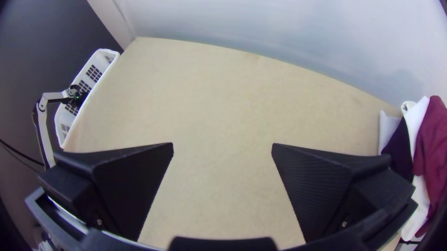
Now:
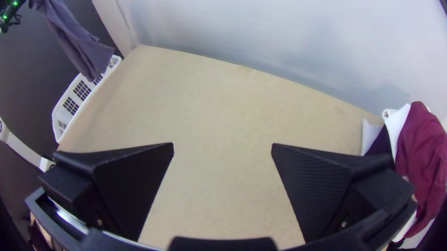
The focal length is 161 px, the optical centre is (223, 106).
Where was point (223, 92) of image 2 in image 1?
[229, 83]
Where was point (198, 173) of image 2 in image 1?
[206, 175]
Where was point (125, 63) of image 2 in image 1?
[123, 58]
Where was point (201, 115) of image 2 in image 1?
[207, 110]
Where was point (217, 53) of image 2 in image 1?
[220, 39]
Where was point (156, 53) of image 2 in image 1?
[155, 44]
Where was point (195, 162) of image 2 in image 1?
[203, 163]
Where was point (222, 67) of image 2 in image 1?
[227, 55]
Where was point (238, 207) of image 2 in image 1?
[251, 211]
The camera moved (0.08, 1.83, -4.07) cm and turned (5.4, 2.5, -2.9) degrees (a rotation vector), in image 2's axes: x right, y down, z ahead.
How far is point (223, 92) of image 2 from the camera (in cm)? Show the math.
Match in image 1: (229, 83)
Lens distortion: small
Corrected for the turn = (229, 83) rotated by (-5.4, -2.5, 2.9) degrees = (223, 98)
Parallax in y = 98 - 92 = 6 px, too small to triangulate
Depth by eye ≈ 43.6 cm
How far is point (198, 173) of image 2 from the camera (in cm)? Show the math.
Match in image 1: (206, 175)
Lens distortion: too large to triangulate
Depth by eye ≈ 32.1 cm
